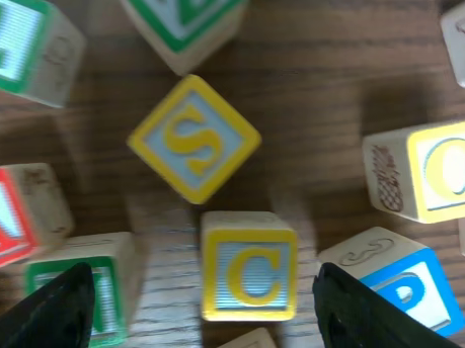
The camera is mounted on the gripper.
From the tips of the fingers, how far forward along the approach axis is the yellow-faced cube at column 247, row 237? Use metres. 0.01 m.
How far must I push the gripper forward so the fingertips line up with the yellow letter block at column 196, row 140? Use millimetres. 24 mm.
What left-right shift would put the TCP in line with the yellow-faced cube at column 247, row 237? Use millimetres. Right 15 mm.
